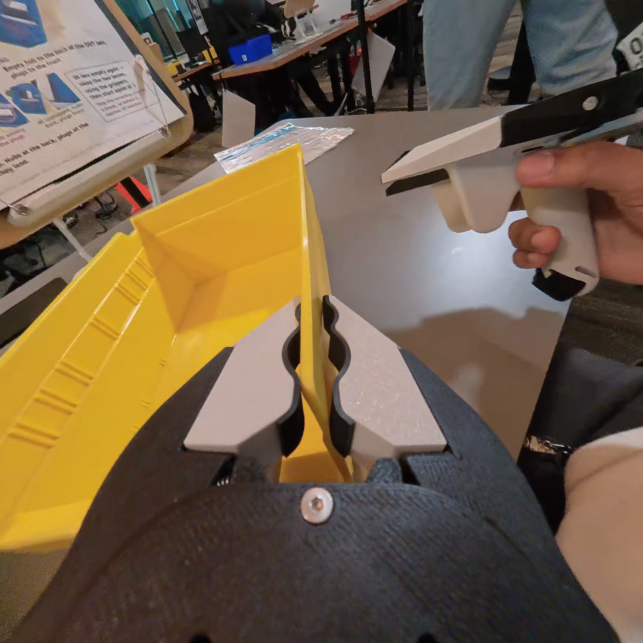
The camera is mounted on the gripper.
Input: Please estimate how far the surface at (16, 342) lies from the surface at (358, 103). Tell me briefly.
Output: Straight line: 380.4 cm.
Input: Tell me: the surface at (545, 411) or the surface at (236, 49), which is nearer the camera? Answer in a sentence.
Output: It's the surface at (545, 411).
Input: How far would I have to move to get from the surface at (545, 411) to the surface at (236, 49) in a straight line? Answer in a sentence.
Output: I get 298.1 cm.
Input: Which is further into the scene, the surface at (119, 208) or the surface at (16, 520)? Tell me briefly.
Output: The surface at (119, 208), by depth.
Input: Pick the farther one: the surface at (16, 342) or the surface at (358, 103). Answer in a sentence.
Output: The surface at (358, 103) is farther.
